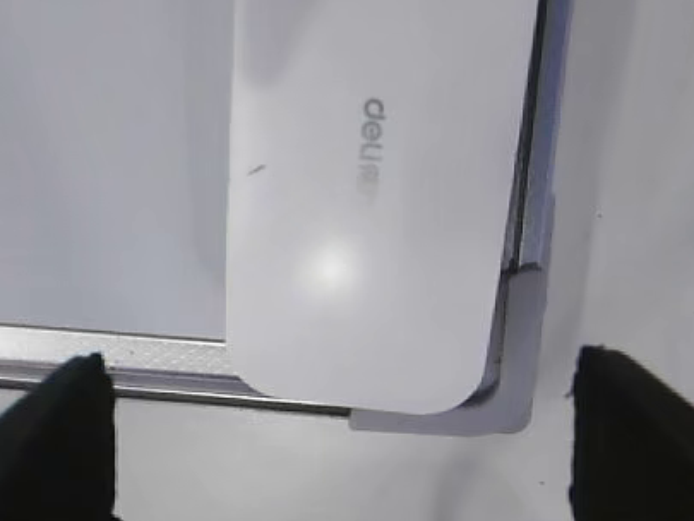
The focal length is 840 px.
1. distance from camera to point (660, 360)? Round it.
24cm
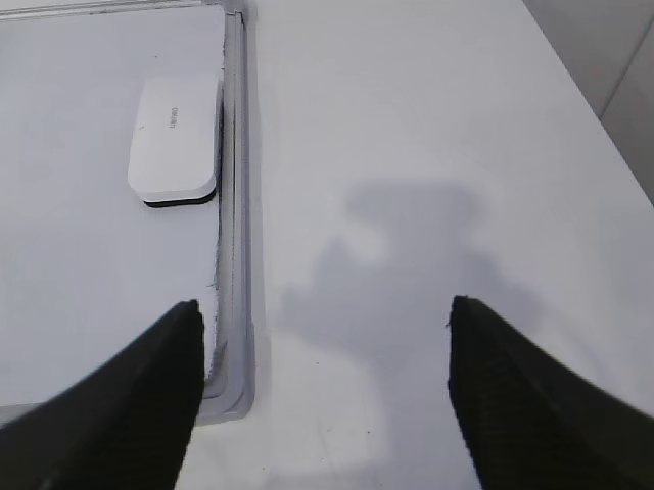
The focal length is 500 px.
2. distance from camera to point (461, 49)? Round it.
50cm
